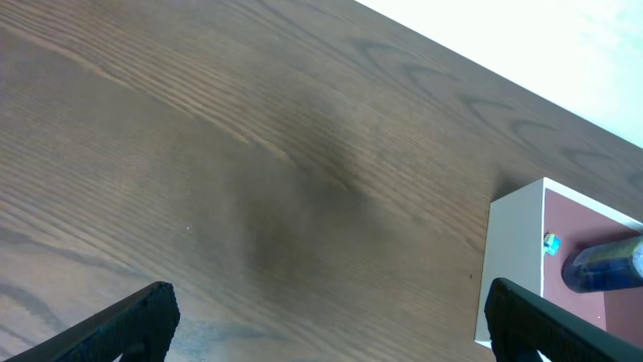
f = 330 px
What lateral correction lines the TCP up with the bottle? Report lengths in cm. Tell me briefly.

32.2 cm to the right to line up with the bottle.

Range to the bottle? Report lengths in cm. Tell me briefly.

About 36.9 cm from the camera.

